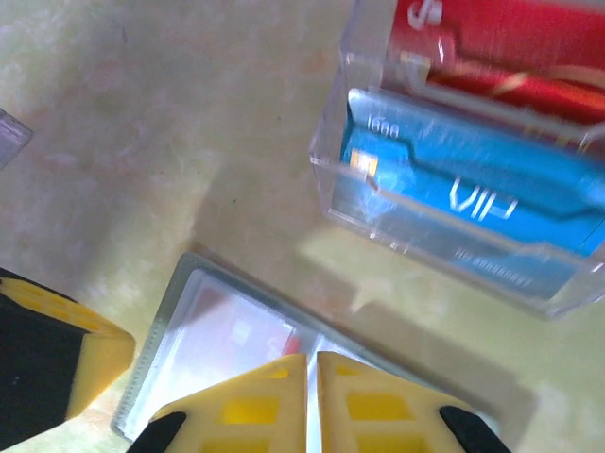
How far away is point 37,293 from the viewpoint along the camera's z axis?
0.159 meters

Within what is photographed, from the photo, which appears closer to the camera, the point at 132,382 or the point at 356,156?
the point at 356,156

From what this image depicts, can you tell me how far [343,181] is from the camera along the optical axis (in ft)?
0.456

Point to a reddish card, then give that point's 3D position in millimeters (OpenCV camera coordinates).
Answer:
(241, 330), at (-30, 48, 171)

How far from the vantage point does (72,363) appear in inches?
5.56

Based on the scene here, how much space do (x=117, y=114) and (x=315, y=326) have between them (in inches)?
6.84

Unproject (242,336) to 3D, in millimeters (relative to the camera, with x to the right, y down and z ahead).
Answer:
(-29, 51, 170)

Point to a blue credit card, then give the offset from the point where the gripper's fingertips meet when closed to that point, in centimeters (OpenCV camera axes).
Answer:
[454,189], offset (5.0, -5.0, 3.4)

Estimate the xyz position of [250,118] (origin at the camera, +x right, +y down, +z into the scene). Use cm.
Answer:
(-2.9, -5.7, 19.3)

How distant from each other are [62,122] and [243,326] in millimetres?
186

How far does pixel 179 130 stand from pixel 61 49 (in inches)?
4.74

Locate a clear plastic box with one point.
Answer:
(454,142)

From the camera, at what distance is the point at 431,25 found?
115 millimetres

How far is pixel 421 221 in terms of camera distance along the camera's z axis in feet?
0.437

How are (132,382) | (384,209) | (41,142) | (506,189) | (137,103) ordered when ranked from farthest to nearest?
(41,142) > (137,103) > (132,382) > (384,209) > (506,189)

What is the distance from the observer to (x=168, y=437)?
0.057 metres

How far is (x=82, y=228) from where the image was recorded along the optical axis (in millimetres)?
223

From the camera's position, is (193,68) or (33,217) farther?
(33,217)

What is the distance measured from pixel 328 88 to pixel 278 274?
3.70 inches

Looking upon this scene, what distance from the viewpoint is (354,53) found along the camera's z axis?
0.386 ft
